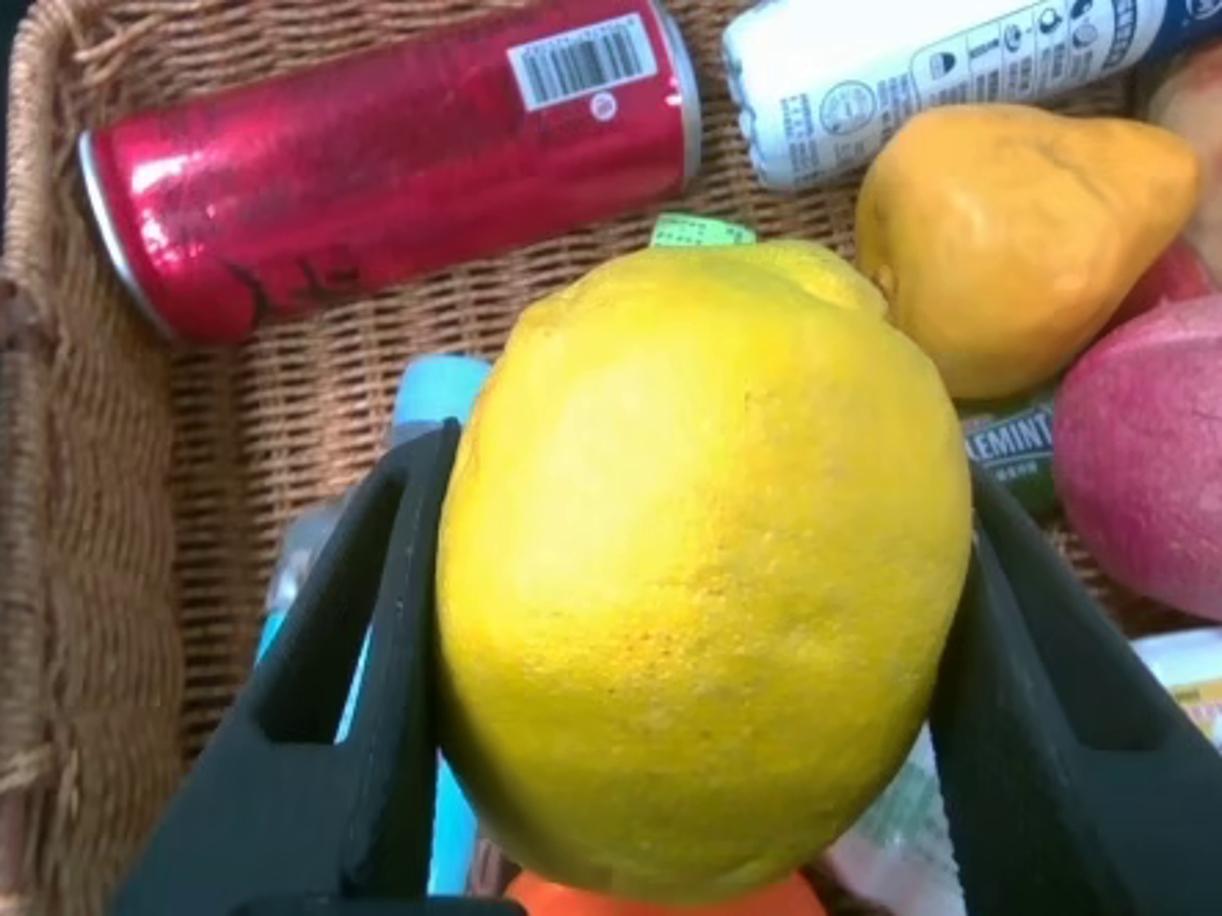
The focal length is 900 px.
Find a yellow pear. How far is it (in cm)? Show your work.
Position in the image: (1024, 235)
Edges: (903, 128), (1116, 311)
Apparent size = sqrt((1116 - 903)**2 + (311 - 128)**2) = 281 px
Physical size ~ 6.6 cm
Depth = focal length * physical size / apparent size = 900 * 6.6 / 281 = 21.1 cm
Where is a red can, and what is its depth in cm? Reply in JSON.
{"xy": [376, 166], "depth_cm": 21.9}
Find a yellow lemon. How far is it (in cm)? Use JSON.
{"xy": [696, 578], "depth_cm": 8.7}
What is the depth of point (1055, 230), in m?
0.200
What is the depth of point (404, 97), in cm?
21.7
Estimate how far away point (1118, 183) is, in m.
0.206
